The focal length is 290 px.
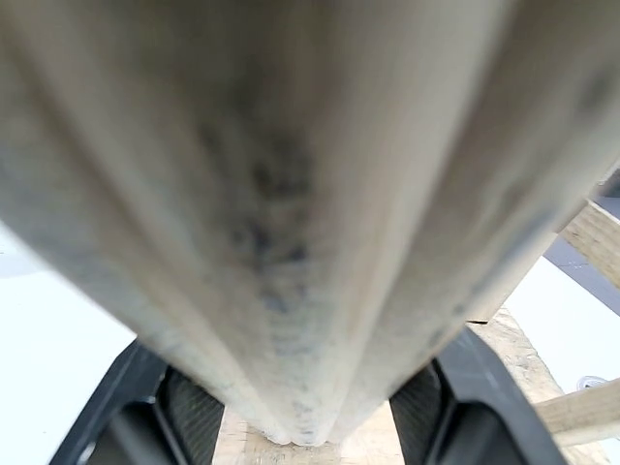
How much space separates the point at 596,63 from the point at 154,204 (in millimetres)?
56

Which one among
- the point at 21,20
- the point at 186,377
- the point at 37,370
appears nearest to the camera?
the point at 21,20

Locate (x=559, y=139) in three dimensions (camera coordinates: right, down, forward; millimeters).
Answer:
(32, -14, 37)

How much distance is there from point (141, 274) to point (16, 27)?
0.108 ft

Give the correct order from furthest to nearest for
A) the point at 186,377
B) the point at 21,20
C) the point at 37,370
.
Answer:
the point at 37,370 → the point at 186,377 → the point at 21,20

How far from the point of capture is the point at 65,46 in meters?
0.03

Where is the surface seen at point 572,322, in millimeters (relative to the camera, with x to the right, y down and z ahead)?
(246, 67, 272)

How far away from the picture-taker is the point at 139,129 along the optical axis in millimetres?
35

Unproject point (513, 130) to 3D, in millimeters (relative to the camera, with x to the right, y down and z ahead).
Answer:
(25, -15, 36)

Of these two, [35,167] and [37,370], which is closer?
[35,167]

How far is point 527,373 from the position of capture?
0.22 meters

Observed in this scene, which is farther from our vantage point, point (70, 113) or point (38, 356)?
point (38, 356)

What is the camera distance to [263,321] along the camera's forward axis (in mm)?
52

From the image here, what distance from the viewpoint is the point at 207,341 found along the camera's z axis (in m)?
0.06

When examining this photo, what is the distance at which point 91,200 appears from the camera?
0.04 meters

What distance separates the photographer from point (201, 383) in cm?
6.6

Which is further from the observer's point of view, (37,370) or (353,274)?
(37,370)

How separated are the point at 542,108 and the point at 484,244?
0.02m

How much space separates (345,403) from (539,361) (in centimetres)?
23.8

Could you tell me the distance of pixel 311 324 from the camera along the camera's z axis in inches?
2.07

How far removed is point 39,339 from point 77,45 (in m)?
0.24

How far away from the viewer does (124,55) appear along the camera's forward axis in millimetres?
31

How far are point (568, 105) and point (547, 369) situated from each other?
0.889 ft
